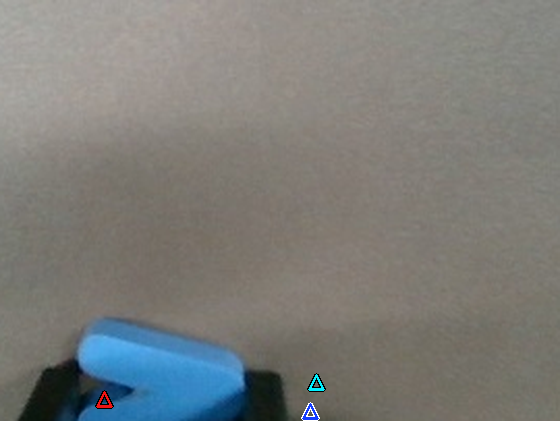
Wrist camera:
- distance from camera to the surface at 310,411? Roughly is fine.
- 0.16 meters
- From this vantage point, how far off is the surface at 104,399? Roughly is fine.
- 0.15 meters
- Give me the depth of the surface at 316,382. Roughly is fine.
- 0.16 meters
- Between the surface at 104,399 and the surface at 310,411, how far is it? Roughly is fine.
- 0.04 meters
